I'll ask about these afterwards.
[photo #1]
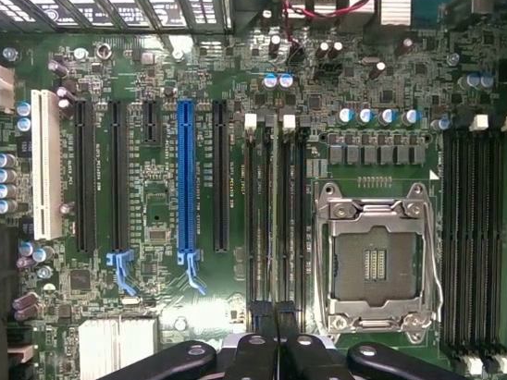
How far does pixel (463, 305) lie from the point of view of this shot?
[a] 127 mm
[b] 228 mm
[b]
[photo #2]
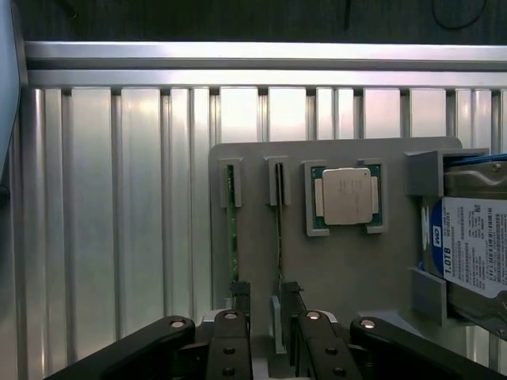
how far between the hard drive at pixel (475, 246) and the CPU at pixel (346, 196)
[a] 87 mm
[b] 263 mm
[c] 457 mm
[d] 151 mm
[a]
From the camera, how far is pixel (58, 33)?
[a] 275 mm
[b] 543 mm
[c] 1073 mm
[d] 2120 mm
[c]
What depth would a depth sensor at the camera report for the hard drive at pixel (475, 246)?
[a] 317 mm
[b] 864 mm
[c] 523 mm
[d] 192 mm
[d]
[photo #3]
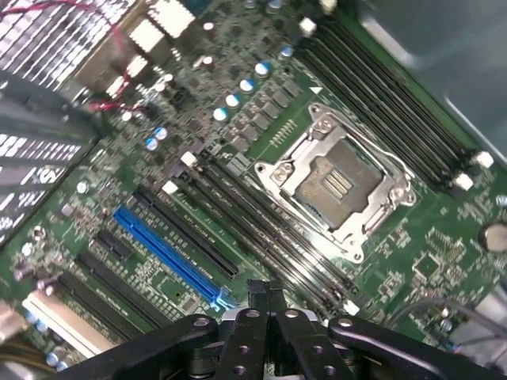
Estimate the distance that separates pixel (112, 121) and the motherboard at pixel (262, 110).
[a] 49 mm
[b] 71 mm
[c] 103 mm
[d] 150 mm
[c]
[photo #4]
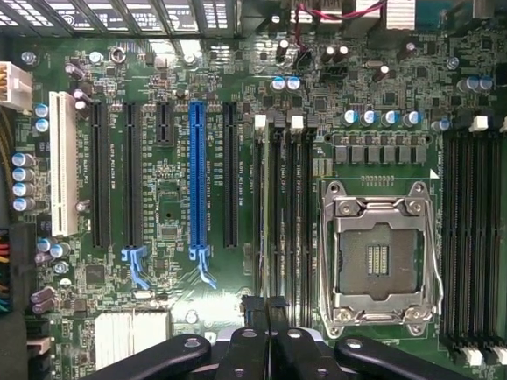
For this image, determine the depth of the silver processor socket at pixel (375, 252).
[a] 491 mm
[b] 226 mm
[b]
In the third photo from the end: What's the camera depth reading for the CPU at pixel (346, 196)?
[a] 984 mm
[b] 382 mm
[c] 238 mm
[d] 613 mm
[c]
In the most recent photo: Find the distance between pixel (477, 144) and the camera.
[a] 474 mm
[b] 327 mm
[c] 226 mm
[c]
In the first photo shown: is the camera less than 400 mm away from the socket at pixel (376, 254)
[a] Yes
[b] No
[a]
